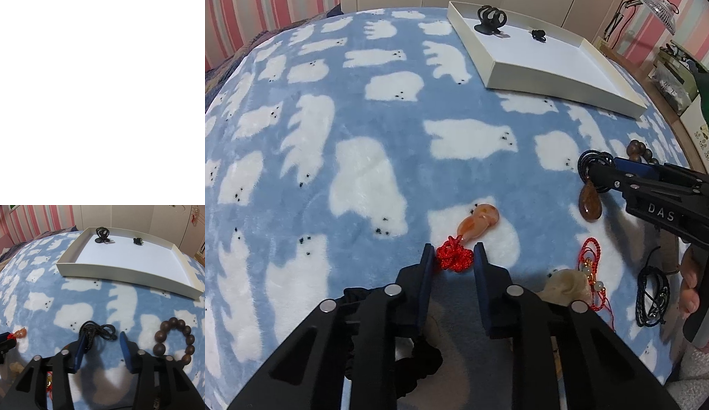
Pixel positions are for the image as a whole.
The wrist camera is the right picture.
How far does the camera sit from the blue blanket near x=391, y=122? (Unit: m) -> 0.16 metres
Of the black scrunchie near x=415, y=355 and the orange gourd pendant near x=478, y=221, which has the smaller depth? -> the black scrunchie
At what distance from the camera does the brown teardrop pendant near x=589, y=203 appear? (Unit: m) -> 0.16 metres
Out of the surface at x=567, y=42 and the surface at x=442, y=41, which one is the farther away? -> the surface at x=567, y=42
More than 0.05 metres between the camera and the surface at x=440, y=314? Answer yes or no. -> yes
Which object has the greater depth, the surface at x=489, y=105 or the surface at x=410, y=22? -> the surface at x=410, y=22
